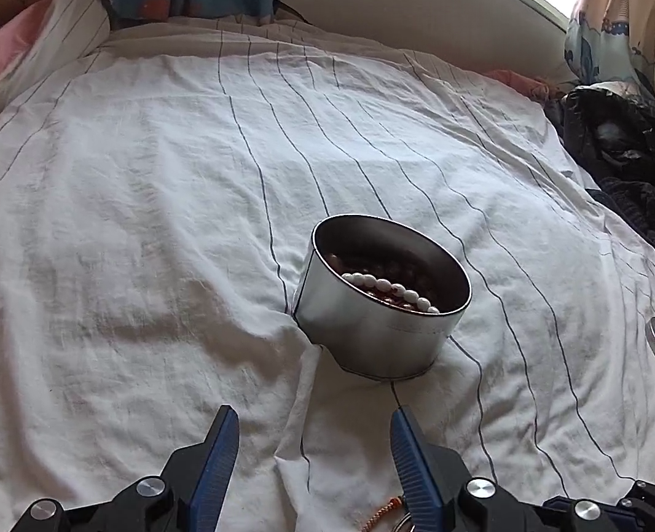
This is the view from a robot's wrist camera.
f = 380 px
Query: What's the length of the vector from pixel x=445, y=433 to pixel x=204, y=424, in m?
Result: 0.122m
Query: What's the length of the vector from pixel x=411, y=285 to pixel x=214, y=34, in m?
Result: 0.679m
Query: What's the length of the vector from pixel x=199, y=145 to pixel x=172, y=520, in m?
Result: 0.326m
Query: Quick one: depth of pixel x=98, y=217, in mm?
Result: 213mm
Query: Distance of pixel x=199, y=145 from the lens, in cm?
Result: 32.8cm
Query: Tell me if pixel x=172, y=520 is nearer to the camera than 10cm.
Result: Yes
